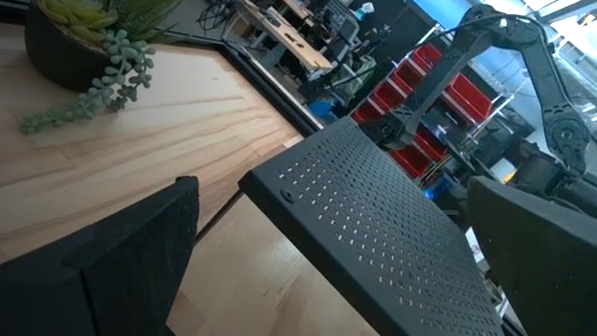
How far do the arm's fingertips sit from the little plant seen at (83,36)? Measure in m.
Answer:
around 0.311 m
